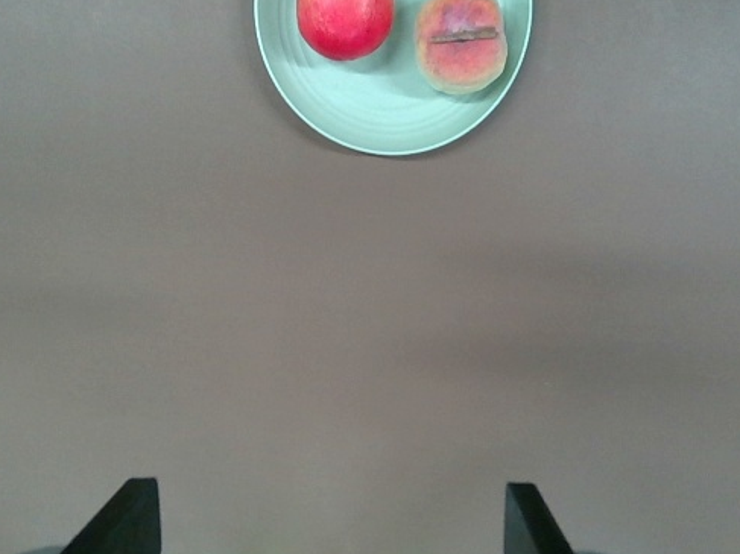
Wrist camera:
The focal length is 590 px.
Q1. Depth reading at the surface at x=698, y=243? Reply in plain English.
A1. Maybe 558 millimetres.

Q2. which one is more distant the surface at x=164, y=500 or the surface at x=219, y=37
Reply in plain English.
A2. the surface at x=164, y=500

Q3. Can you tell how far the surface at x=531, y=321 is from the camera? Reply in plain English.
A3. 580 millimetres.

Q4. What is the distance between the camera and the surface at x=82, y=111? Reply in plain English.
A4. It's 520 millimetres away.

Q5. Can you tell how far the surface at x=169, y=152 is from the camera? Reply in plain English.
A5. The depth is 531 millimetres.

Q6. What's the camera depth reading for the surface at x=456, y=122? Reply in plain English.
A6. I'd estimate 512 millimetres.

